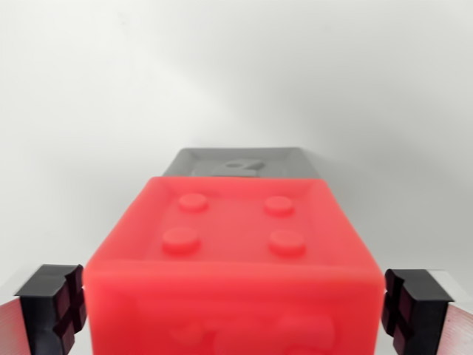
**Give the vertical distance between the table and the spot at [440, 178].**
0.0 cm

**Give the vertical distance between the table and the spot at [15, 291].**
8.8 cm

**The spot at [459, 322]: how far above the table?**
9.2 cm

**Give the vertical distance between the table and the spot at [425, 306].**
8.8 cm

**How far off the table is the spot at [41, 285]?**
8.4 cm

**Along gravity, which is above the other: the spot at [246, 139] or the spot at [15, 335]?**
the spot at [15, 335]

